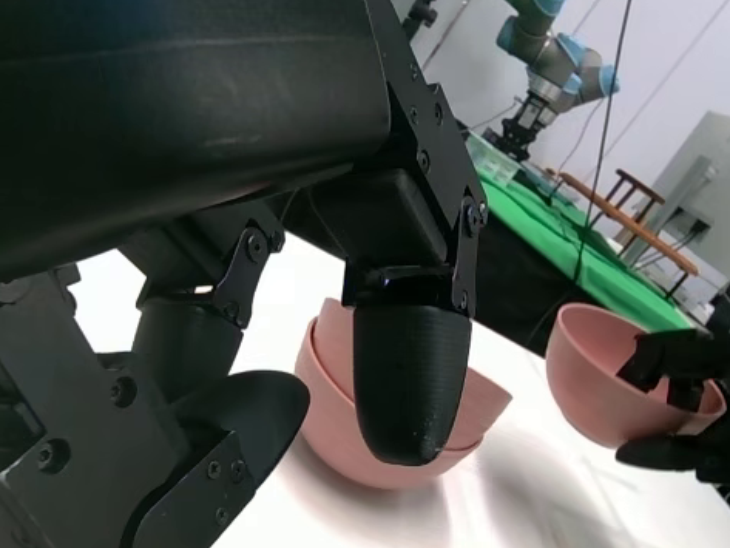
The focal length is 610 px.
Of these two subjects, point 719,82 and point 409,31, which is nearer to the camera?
point 409,31

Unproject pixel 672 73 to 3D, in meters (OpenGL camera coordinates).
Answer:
(1.111, 0.727, -2.173)

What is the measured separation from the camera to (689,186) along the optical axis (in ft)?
5.39

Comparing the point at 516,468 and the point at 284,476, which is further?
the point at 516,468

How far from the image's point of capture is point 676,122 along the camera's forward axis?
2.24 m

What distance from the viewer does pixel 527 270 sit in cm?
104.3

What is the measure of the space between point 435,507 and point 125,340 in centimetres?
19.9

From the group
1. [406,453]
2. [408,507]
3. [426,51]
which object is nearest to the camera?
[406,453]

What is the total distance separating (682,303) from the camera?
1559mm

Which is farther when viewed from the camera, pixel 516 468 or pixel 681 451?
pixel 516 468

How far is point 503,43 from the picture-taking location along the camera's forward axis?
4.436 feet

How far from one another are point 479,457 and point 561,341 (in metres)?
0.12

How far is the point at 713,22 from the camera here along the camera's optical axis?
6.948 ft

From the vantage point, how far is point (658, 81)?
2.18 metres

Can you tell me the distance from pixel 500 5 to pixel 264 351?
1.84 meters

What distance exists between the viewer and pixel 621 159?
89.36 inches

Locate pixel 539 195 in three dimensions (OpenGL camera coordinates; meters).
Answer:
(0.398, 0.179, -1.383)

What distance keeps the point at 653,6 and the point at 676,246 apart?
3.204 ft

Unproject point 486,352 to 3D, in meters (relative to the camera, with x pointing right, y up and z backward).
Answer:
(0.131, -0.085, -0.649)

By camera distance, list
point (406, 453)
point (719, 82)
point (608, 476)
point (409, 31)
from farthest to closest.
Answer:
point (719, 82), point (409, 31), point (608, 476), point (406, 453)

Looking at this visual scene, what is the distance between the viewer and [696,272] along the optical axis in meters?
1.21

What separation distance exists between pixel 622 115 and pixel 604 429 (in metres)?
2.13

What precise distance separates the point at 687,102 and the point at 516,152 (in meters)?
1.15
